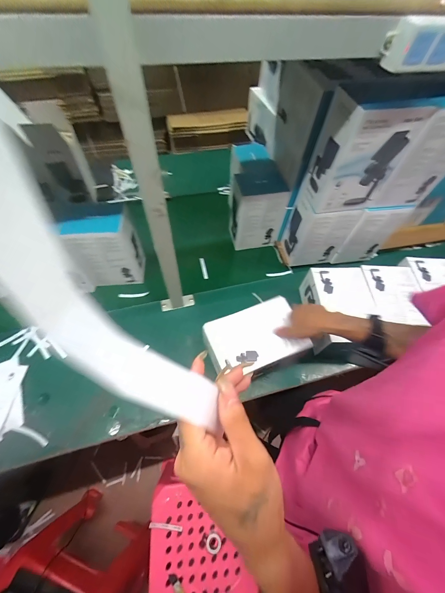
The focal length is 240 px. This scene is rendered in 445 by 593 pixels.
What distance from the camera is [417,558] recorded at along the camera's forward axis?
0.173 meters

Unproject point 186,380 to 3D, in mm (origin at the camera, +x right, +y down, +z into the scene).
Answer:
(-27, 64, 180)

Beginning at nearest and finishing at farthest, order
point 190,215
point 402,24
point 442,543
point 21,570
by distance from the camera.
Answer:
1. point 442,543
2. point 402,24
3. point 21,570
4. point 190,215

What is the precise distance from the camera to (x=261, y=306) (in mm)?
616

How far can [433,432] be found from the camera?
0.205 m

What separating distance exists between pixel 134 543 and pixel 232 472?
1.106 m

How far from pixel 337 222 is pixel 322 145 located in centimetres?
19.4

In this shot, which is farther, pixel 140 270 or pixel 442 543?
pixel 140 270

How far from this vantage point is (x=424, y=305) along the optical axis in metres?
0.360

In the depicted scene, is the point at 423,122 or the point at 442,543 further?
the point at 423,122

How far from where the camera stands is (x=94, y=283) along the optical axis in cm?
73.9

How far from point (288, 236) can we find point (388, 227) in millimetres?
273

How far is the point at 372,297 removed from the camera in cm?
63.4

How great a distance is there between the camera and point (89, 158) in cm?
119.5

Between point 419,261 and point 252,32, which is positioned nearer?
point 252,32

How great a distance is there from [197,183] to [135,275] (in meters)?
0.783

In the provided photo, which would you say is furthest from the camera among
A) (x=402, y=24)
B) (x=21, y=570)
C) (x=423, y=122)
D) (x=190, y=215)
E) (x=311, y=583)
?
(x=190, y=215)

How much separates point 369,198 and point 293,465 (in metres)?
0.611

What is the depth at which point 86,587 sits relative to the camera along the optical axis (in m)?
0.614

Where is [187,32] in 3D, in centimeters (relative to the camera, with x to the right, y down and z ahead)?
(-5.4, -40.3, 36.2)

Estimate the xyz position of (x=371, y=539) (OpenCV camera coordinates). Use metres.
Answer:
(0.134, 0.218, 0.213)

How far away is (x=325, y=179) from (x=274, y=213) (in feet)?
0.706

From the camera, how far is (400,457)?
0.753 ft
